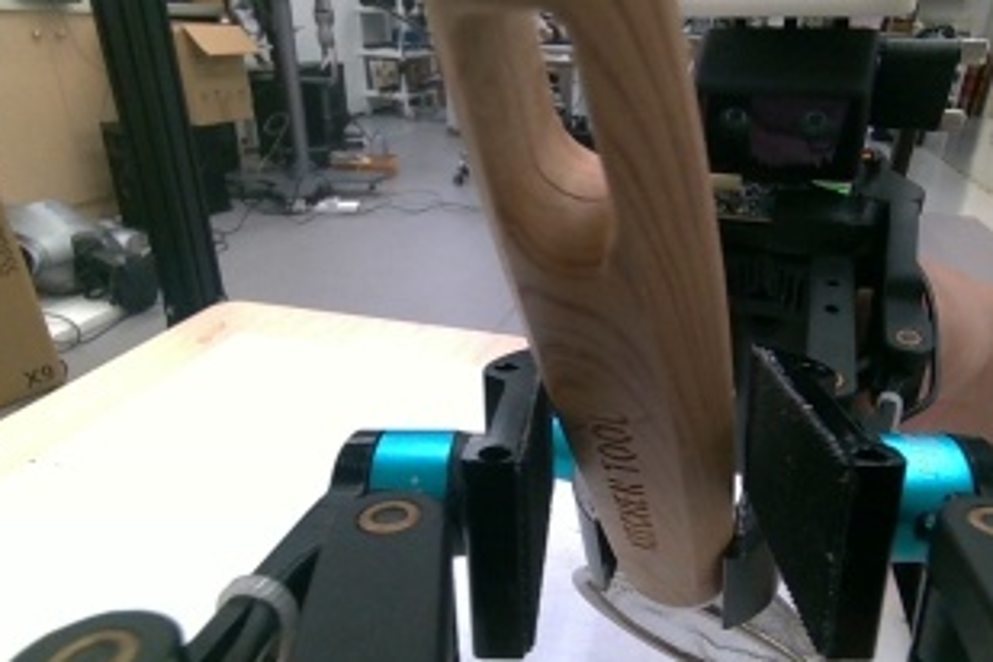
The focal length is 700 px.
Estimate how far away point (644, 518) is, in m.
0.122
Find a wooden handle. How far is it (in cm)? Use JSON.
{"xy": [602, 220], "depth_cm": 8.7}
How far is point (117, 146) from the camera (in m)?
2.668
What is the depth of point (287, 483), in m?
0.412
